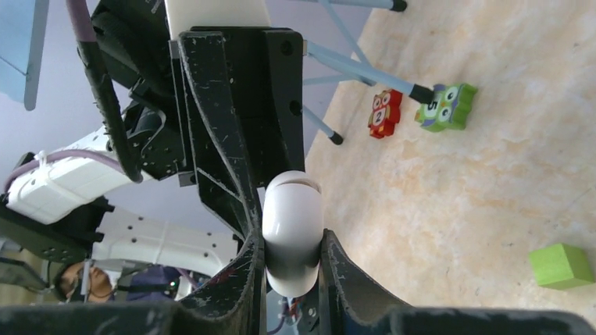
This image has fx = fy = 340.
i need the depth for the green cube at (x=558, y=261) around 230 millimetres
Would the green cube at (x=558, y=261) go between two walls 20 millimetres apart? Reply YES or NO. NO
